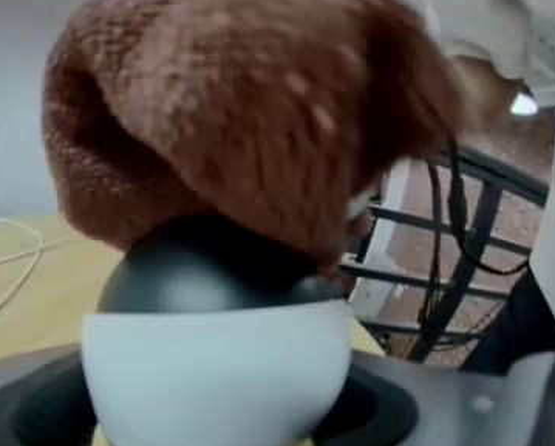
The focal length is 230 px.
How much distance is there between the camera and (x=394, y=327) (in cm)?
77.5

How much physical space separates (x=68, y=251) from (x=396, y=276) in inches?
31.78

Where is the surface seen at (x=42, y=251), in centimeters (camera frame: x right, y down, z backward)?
(-25.1, 3.1, -16.6)

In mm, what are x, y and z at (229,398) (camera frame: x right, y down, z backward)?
(-7, 35, -39)

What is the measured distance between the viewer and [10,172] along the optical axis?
3.178 feet

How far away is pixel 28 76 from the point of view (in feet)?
3.097

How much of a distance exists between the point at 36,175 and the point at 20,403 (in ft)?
7.584

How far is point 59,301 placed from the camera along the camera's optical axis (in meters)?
0.118

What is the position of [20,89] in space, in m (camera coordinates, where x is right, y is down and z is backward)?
(-1.813, -1.112, -0.909)

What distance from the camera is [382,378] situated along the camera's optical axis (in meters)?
0.052

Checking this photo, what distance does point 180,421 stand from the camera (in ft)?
0.116

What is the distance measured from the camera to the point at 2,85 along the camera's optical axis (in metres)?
0.743

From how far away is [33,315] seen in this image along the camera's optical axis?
0.310 feet

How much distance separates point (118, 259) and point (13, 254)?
125 mm

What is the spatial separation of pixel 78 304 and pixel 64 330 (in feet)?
0.103

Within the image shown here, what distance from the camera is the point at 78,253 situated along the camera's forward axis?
188mm

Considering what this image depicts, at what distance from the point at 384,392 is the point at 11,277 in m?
0.263

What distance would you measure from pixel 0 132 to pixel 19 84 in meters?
0.424
